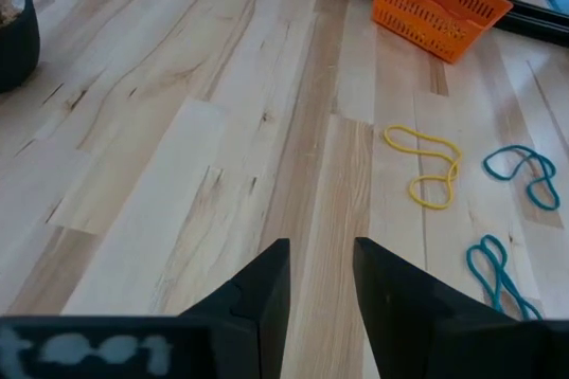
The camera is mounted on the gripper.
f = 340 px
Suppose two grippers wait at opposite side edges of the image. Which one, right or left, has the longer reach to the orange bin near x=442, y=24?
left
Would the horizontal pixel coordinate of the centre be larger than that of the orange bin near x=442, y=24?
no
